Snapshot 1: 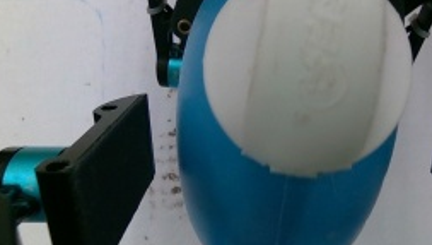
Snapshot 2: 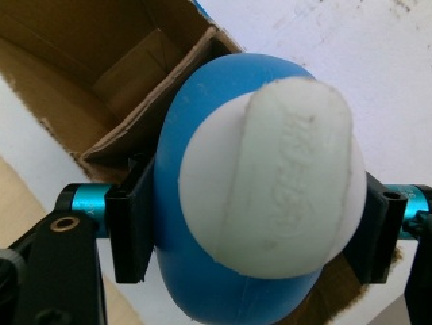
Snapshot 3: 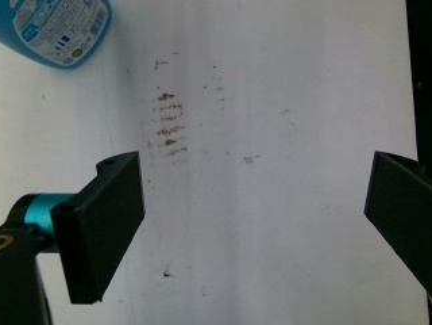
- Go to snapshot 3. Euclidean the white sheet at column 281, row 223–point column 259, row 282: 6 cm.
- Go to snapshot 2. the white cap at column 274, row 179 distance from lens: 6 cm.
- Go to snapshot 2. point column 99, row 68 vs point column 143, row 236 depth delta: 21 cm.
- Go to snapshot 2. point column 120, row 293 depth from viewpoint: 32 cm.
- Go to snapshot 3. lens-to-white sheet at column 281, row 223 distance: 29 cm.
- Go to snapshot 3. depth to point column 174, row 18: 29 cm.
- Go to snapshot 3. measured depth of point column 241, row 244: 30 cm.
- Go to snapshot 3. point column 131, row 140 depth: 30 cm.
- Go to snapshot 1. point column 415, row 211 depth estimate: 27 cm.
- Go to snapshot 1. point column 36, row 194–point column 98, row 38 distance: 26 cm.
